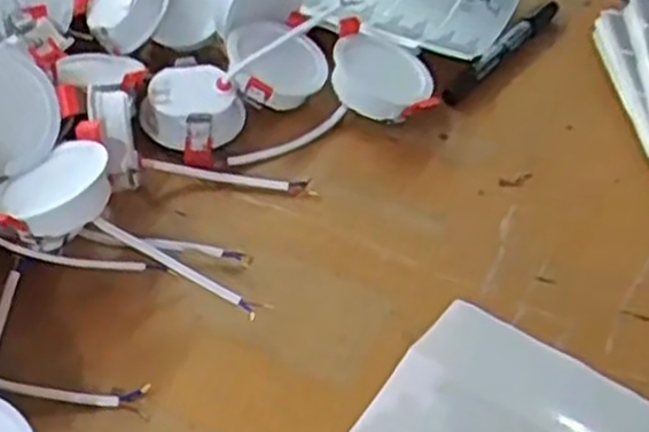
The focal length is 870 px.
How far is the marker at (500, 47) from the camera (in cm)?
62.6
